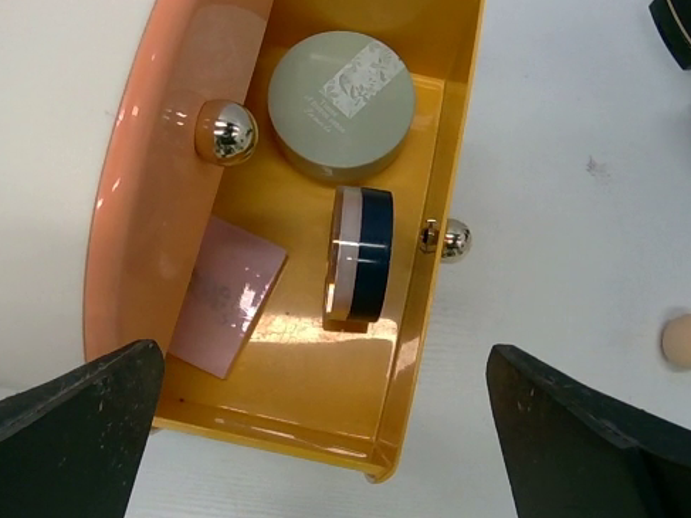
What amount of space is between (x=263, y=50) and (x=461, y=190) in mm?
181

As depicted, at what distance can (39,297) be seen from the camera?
0.502 feet

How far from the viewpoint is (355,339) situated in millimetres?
288

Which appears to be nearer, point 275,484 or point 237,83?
point 237,83

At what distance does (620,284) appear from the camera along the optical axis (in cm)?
40.5

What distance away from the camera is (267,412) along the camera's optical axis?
0.278m

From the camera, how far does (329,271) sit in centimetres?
25.8

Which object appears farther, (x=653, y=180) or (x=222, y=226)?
(x=653, y=180)

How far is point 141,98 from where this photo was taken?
15.0cm

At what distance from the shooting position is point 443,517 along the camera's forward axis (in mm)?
364

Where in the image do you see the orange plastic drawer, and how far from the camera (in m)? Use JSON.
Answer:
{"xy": [457, 98], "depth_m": 0.262}

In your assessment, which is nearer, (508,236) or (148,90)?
(148,90)

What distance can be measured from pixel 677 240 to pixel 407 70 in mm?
252

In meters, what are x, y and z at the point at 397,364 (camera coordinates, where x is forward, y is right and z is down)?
(0.269, 0.026, 0.051)

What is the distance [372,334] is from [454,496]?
0.157 meters

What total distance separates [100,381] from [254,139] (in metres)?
0.108

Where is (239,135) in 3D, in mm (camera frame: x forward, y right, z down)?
(191, -36, -42)

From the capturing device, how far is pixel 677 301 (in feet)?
1.325
